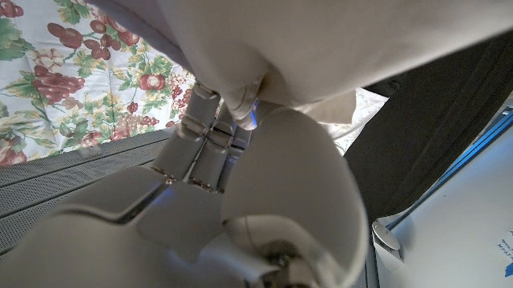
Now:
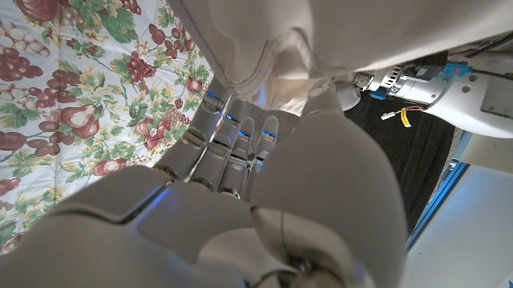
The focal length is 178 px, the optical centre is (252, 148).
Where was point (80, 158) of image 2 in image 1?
[127, 66]
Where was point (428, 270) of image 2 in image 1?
[446, 212]
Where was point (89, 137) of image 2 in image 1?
[133, 45]
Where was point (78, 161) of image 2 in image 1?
[126, 69]
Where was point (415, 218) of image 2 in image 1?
[444, 166]
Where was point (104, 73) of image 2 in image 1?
out of view
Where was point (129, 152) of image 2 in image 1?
[167, 69]
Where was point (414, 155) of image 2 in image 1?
[462, 99]
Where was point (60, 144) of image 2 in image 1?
[110, 48]
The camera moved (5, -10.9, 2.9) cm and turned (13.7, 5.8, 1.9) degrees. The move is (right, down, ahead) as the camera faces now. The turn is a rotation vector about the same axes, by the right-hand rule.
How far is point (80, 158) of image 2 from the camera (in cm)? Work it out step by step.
In image 1: (127, 66)
Lens distortion: small, but non-square pixels can throw off triangulation
Depth ≈ 50.0 cm
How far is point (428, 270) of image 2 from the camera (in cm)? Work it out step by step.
In image 1: (446, 212)
Lens distortion: small, but non-square pixels can throw off triangulation
Depth ≈ 136.4 cm
